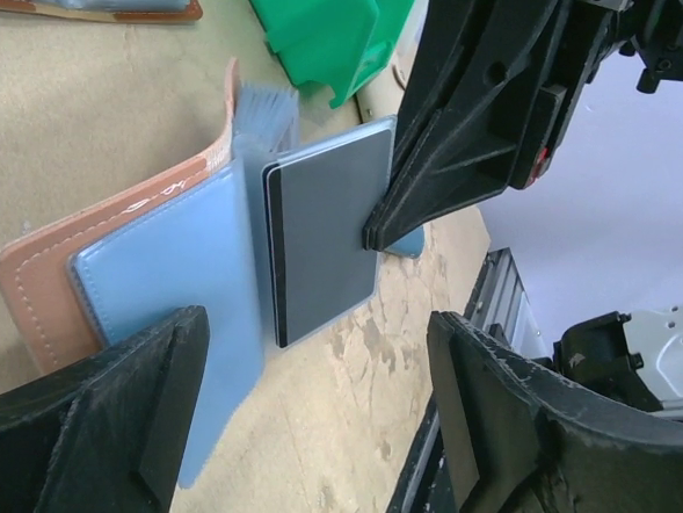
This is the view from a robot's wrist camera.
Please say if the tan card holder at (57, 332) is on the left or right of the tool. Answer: left
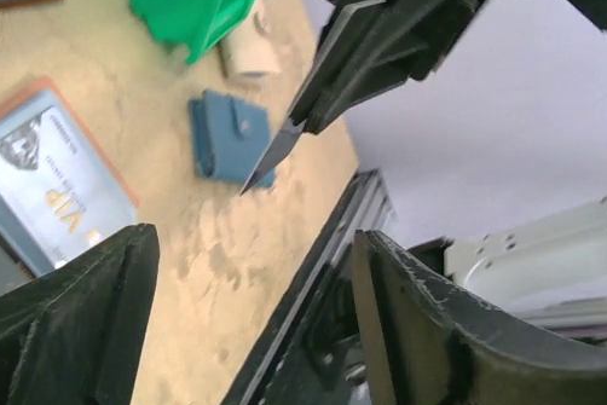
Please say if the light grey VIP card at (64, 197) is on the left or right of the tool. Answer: left
